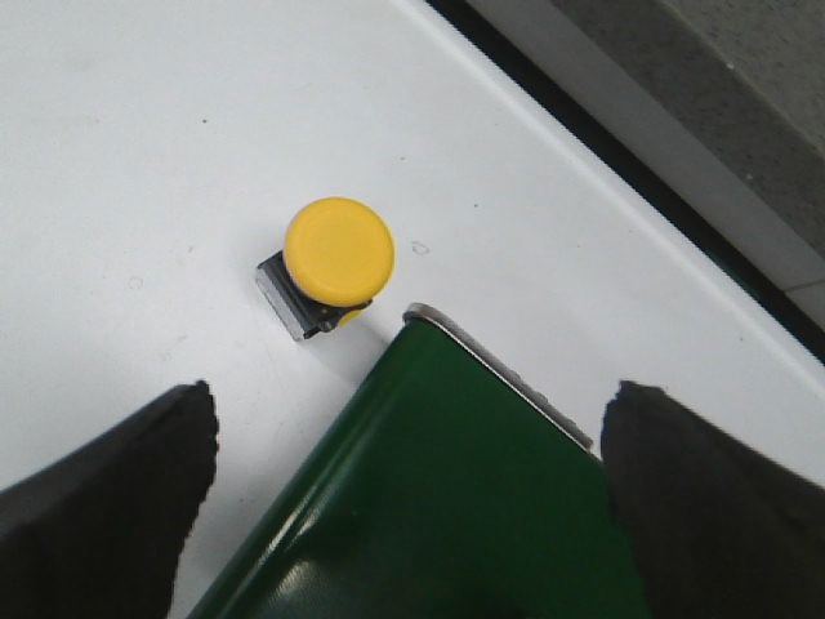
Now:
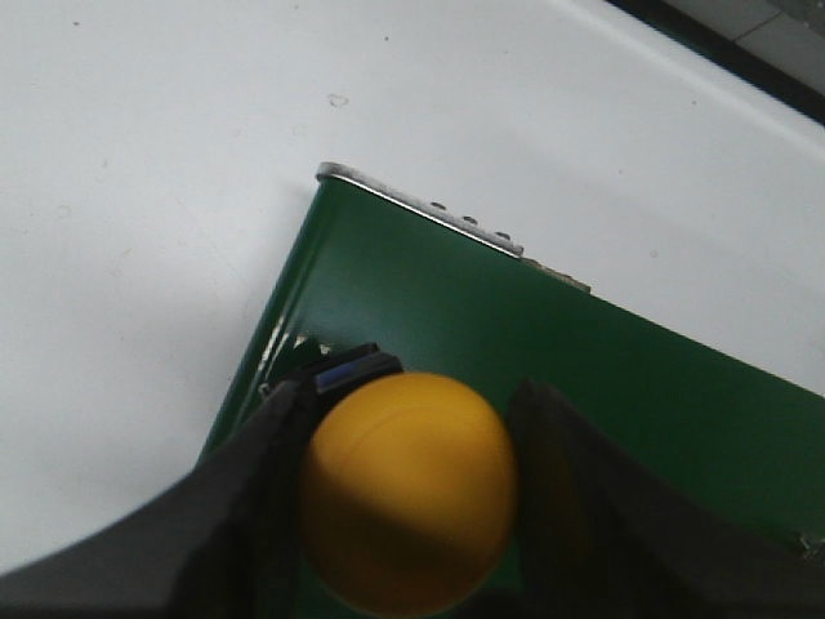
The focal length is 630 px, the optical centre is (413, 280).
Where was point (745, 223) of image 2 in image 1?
hidden
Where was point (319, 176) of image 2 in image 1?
[407, 315]
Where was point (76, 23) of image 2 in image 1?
[204, 121]
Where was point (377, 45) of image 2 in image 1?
[468, 210]
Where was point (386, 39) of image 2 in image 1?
[477, 206]
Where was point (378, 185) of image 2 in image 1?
[468, 338]
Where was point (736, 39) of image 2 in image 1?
[786, 290]
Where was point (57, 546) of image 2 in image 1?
out of view
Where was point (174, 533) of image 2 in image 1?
on the gripper
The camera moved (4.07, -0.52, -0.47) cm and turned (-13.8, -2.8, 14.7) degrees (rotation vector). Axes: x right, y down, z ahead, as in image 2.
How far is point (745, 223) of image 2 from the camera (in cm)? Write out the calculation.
Match in image 1: hidden, so can't triangulate
Depth: about 35.2 cm
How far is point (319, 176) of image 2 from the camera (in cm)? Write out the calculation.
Match in image 1: (407, 315)
Lens distortion: small
Corrected for the turn = (407, 315) rotated by (13.8, 2.8, -14.7) degrees = (427, 160)
Disparity in x = 427 - 319 = 108 px
Pixels from centre = 427 - 413 = 14 px
Depth = (focal length * move right - pixels from centre * move ahead) / disparity = (630 * 4.07 - 14 * (-0.47)) / 108 = (2564.1 - (-6.58)) / 108 = 2570.68 / 108 = 23.8 cm
